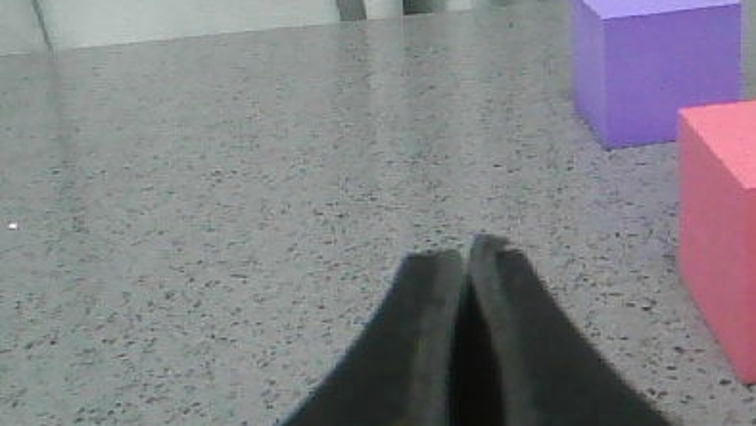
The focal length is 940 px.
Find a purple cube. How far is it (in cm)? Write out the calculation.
Location: (655, 41)
Edge pixels: (572, 65), (739, 56)
Size in pixels = √((739 − 572)² + (65 − 56)²) = 167 px
Real size ≈ 7.7 cm
Distance from the camera = focal length × real size ÷ size in pixels = 940 × 7.7 ÷ 167 = 43.3 cm
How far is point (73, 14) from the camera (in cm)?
64.0
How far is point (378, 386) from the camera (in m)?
0.08
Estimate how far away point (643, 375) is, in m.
0.26
